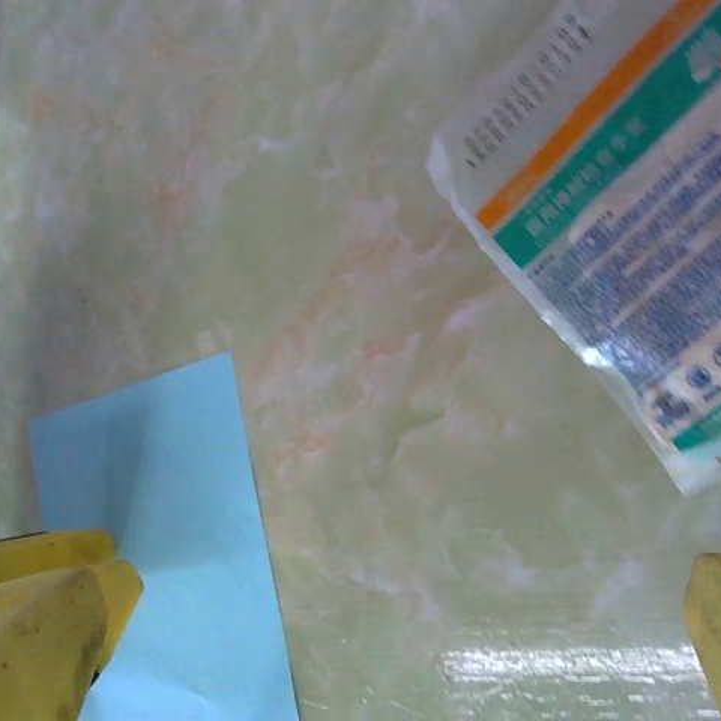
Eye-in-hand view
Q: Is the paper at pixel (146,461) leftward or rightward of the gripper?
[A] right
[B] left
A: B
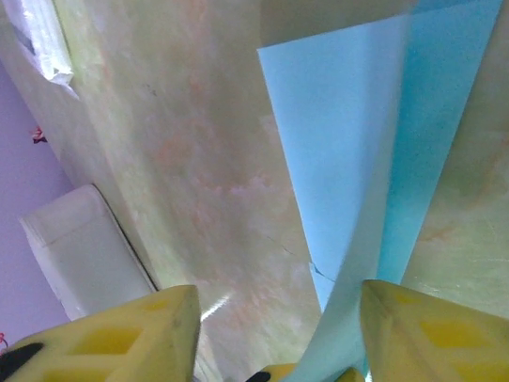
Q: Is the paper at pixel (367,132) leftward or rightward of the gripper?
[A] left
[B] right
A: B
